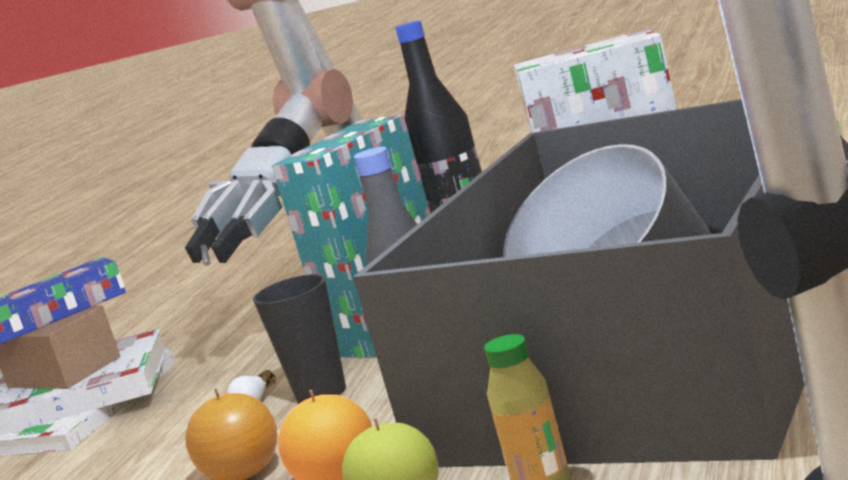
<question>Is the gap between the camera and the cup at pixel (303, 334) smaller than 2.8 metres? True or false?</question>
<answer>True</answer>
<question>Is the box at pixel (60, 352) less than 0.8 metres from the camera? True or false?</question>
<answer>False</answer>
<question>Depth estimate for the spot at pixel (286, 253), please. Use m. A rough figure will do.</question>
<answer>1.8 metres</answer>
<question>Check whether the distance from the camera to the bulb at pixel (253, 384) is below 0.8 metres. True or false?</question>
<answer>False</answer>
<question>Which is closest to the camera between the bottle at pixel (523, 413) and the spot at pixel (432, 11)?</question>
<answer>The bottle at pixel (523, 413)</answer>
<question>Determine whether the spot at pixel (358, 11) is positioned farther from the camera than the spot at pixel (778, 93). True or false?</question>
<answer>True</answer>
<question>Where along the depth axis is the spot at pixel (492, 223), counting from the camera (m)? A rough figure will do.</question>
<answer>1.2 metres</answer>
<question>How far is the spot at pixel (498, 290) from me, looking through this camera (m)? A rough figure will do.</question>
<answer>0.9 metres</answer>
